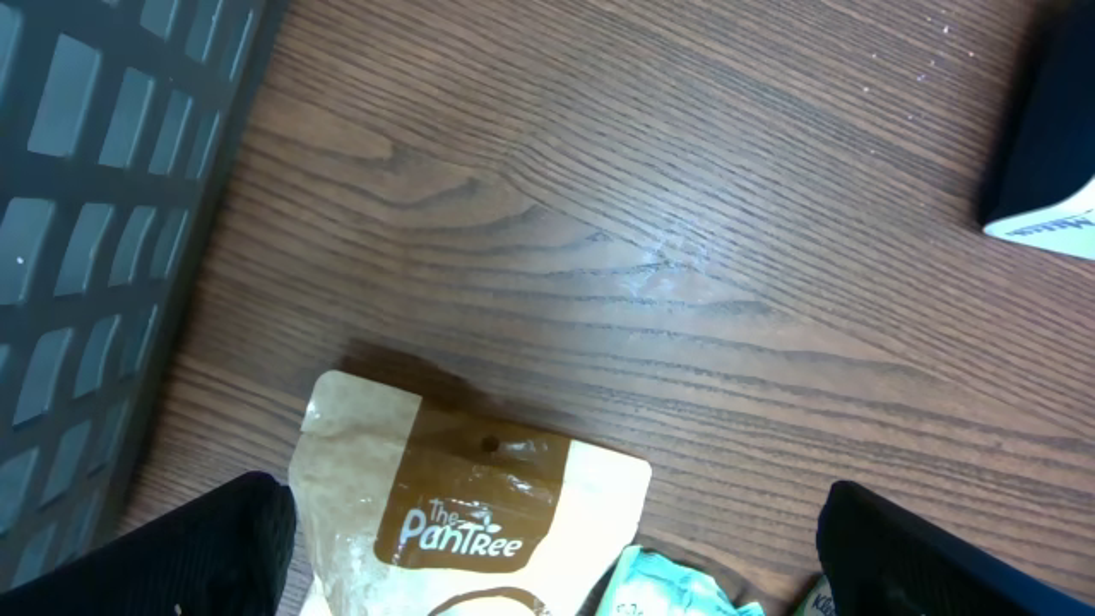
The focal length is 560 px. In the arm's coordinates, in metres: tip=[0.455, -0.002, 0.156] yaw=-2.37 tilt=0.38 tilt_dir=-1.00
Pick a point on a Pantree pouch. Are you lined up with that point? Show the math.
Pantree pouch: at (469, 510)
Going straight down, the gripper lands at: (520, 354)
Offset right in the image ≈ -0.021 m
Offset up in the image ≈ -0.060 m
Image right, in the arm's axes = (cos(yaw), sin(yaw)) = (cos(-2.37), sin(-2.37)) = (-0.717, -0.697)
Image up, in the arm's axes = (-sin(yaw), cos(yaw)) = (0.697, -0.717)
Move = offset right × image right + offset up × image up = -0.021 × (-0.717, -0.697) + (-0.060) × (0.697, -0.717) = (-0.027, 0.058) m
Target = tip + move = (0.455, -0.002) + (-0.027, 0.058) = (0.428, 0.056) m
Distance to move = √((-0.027)² + 0.058²) = 0.064 m
Lined up (within 0.02 m)? 0.064 ≥ 0.02, so no
